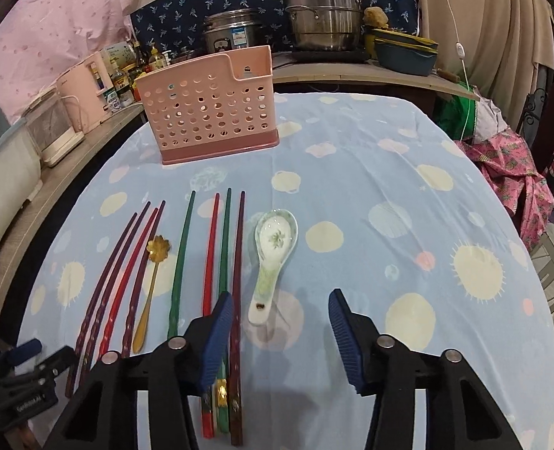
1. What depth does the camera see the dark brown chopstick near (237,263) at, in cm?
about 20.1 cm
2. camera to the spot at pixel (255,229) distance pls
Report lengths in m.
about 0.224 m
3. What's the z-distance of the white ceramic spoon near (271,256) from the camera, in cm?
about 20.3 cm
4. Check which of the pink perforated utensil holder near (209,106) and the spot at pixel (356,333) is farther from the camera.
the pink perforated utensil holder near (209,106)
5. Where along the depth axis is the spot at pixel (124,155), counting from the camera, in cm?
about 39.1 cm
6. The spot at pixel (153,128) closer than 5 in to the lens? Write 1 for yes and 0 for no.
0
